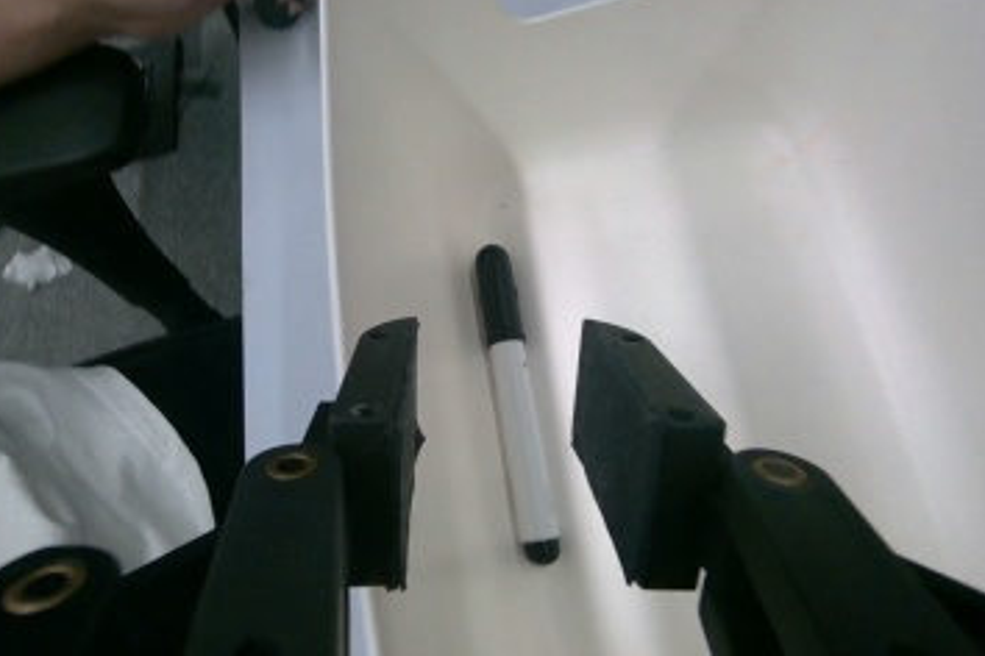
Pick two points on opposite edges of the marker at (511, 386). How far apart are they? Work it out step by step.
Physical size ~ 13.2 cm
Edge pixels: (487, 246), (543, 563)
Size in pixels = sqrt((543 - 487)**2 + (563 - 246)**2) = 322 px
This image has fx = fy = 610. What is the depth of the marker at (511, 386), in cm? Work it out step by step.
Distance from the camera = focal length * physical size / size in pixels = 610 * 13.2 / 322 = 25.0 cm
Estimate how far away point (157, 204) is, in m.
1.220
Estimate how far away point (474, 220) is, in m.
0.275
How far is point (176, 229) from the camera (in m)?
1.189
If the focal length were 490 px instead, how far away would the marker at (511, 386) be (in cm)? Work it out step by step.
Distance from the camera = focal length * physical size / size in pixels = 490 * 13.2 / 322 = 20.1 cm
